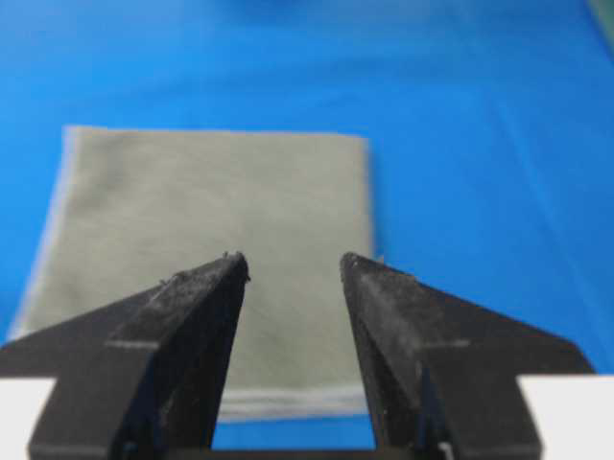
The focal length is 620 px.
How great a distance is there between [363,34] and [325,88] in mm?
89

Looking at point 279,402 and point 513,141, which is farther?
point 513,141

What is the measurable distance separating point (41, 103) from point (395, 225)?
0.328m

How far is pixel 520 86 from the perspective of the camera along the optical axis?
1.938 feet

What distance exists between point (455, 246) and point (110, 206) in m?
0.264

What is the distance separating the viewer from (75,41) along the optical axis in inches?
23.65

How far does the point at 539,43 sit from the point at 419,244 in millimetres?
294

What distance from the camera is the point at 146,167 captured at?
1.643 feet

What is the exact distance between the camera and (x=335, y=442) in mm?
379

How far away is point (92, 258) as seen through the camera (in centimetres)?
45.0

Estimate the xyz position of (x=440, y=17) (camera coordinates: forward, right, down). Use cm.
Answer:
(64.1, 14.2, -22.8)

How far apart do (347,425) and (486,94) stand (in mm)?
349

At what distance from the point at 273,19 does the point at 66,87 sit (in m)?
0.213

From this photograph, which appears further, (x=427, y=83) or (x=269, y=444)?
(x=427, y=83)

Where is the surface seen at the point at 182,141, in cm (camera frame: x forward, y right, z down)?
(51.5, -9.9, -8.1)

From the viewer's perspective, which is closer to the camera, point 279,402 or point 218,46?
point 279,402

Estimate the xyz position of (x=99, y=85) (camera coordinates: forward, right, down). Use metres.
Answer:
(0.564, -0.185, -0.139)

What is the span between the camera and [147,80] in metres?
0.569

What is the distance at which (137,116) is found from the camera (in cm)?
54.2

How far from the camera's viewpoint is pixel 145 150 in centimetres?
51.2

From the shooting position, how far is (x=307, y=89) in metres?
0.572
